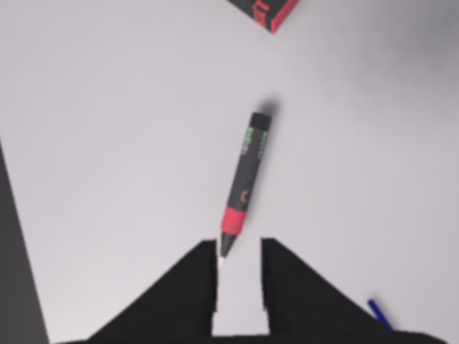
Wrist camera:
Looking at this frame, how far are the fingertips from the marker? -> 10.6 cm
